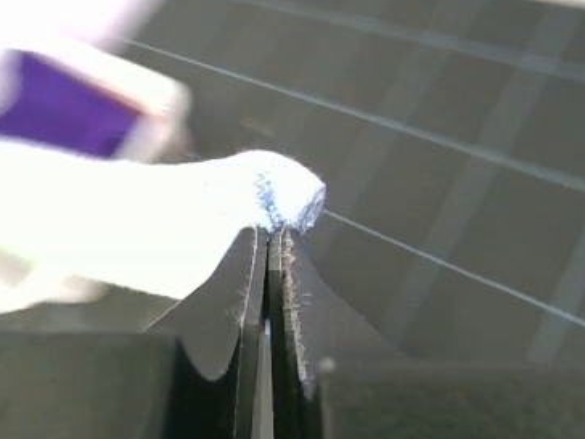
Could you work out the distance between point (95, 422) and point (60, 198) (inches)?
about 7.2 inches
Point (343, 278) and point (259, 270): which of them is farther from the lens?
point (343, 278)
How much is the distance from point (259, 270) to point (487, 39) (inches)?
about 23.7 inches
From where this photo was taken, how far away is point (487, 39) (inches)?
about 25.3 inches
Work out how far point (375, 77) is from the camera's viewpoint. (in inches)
about 26.6 inches
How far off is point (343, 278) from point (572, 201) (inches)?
about 8.2 inches
